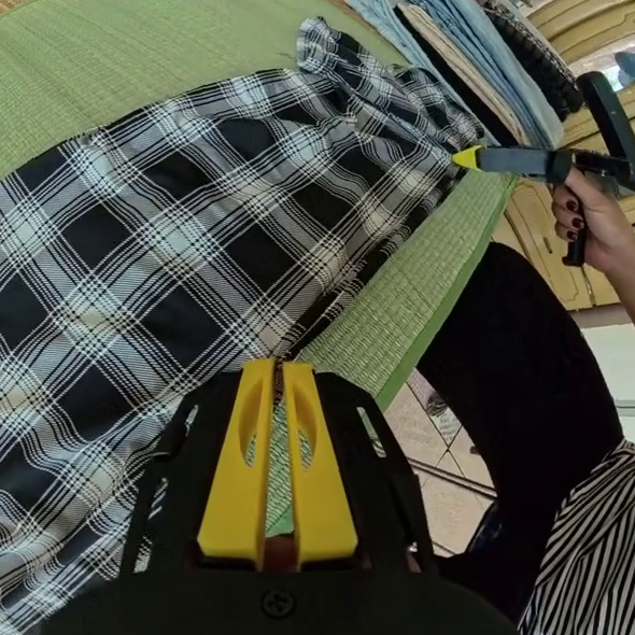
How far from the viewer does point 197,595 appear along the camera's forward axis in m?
0.036

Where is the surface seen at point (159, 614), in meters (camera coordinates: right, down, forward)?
(-0.027, 0.052, 0.031)

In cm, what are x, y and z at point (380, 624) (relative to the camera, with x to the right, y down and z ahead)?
(1.4, 5.2, 3.5)

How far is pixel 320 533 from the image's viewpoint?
0.188 ft

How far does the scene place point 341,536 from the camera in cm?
5.7

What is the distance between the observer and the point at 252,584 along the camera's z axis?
4.0 centimetres

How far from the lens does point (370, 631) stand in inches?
1.32

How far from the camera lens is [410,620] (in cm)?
3.6

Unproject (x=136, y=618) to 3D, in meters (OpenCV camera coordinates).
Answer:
(-0.031, 0.052, 0.029)

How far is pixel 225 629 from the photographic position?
0.031 metres

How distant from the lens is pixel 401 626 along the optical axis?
0.113 ft

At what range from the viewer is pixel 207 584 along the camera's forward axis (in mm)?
39
